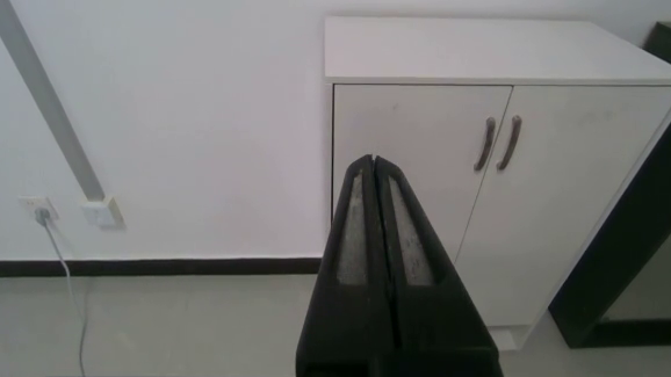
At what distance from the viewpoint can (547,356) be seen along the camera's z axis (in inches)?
43.33

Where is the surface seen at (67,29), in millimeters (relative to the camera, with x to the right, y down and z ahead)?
(-534, -318, 763)

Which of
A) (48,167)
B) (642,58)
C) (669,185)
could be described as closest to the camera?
(642,58)

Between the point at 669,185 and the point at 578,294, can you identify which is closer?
the point at 669,185

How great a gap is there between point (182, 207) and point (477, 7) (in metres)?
0.886

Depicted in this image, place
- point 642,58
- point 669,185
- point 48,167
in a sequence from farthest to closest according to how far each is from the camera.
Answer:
point 48,167 > point 669,185 > point 642,58

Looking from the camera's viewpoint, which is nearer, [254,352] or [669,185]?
[669,185]

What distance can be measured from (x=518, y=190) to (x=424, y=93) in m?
0.283

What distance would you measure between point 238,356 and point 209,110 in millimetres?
681

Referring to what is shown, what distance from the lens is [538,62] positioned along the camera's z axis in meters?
0.583

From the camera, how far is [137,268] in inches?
48.13

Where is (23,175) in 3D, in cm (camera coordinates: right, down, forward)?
(-80.7, -3.3, 99.5)

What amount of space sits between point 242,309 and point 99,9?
855 mm

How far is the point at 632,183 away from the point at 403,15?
0.636 m

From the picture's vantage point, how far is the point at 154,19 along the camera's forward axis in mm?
754

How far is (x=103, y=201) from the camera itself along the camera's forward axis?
1035mm

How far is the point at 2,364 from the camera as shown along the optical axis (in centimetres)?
105.8

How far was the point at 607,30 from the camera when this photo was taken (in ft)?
2.604

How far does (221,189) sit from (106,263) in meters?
0.506

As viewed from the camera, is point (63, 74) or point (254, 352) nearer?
point (63, 74)

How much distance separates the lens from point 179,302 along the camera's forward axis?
1.187 m

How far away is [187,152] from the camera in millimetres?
958

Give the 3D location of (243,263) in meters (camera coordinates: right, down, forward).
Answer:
(-0.294, 0.240, 1.221)
